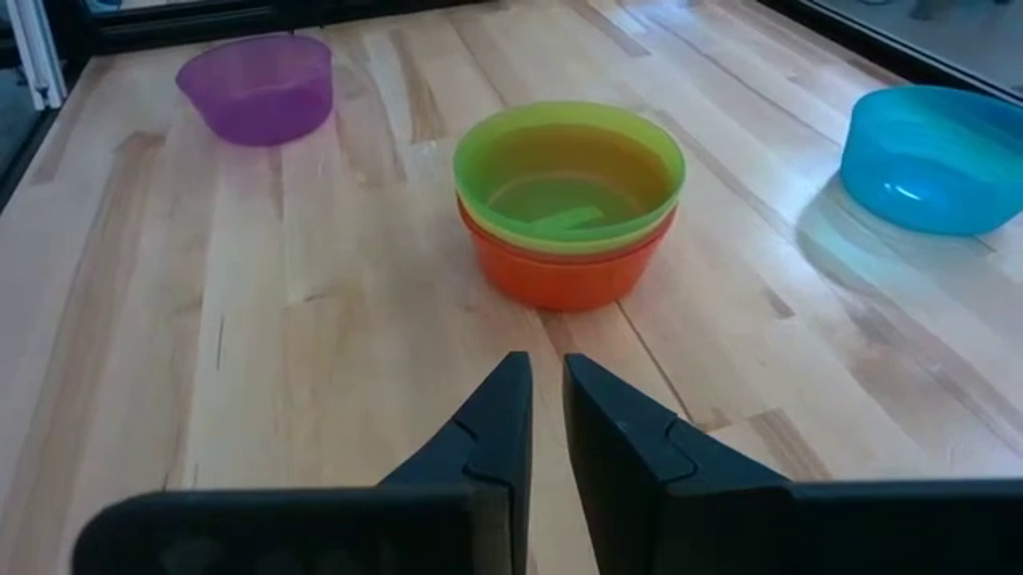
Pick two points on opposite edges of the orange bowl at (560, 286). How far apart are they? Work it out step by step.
Physical size ≈ 8.6 cm
Edges: (481, 268), (644, 268)
Size in the image = 644 − 481 = 163 px
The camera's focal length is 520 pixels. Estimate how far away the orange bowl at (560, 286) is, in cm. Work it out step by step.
Distance from the camera = focal length × physical size ÷ size in the image = 520 × 8.6 ÷ 163 = 27.4 cm
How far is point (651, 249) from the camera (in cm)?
26.6
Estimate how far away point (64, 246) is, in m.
0.333
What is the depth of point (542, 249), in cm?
24.3
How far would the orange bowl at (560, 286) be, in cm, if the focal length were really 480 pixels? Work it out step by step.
Distance from the camera = focal length × physical size ÷ size in the image = 480 × 8.6 ÷ 163 = 25.3 cm
